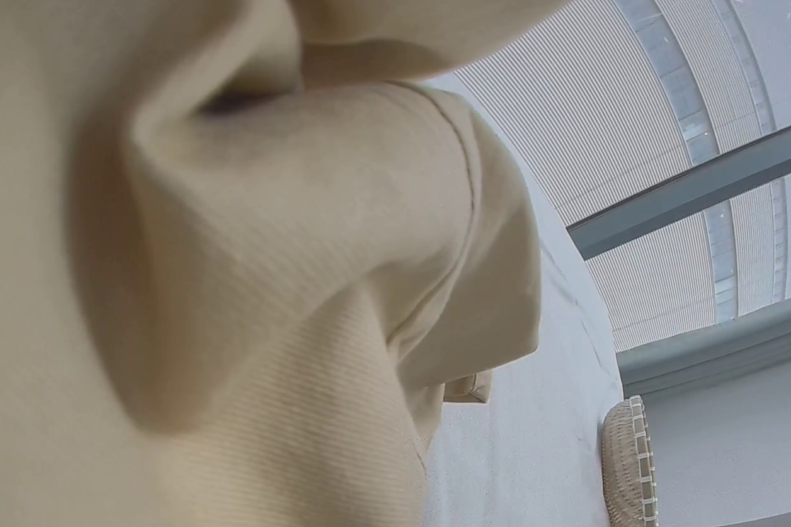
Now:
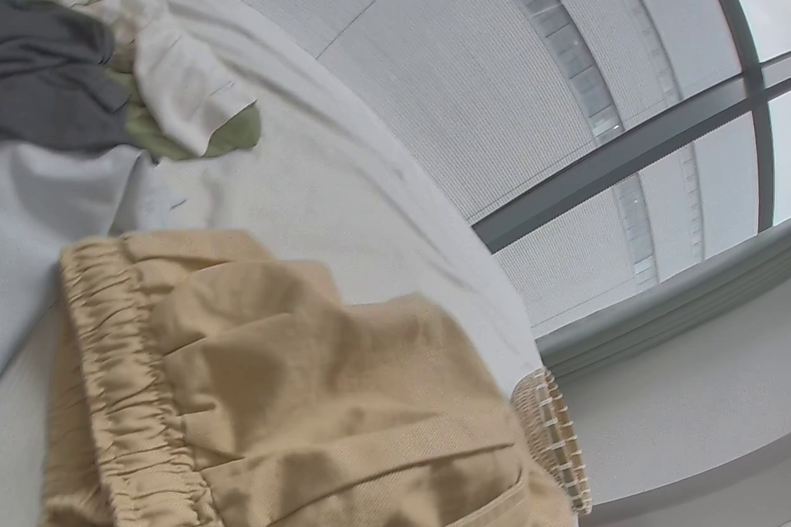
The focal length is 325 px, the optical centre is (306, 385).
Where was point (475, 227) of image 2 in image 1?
[570, 230]
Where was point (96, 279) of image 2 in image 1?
moved
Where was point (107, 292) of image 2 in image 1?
moved
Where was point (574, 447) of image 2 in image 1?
[650, 479]
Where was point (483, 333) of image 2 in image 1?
[585, 352]
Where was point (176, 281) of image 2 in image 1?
moved
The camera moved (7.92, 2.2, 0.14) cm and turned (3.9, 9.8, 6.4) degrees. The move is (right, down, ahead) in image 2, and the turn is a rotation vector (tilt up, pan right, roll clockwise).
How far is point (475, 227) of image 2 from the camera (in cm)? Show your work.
Match in image 1: (570, 230)
Lens distortion: too large to triangulate
Estimated depth ≈ 125.2 cm
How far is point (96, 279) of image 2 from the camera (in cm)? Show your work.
Match in image 1: it moved, so can't triangulate
Estimated depth ≈ 10.8 cm
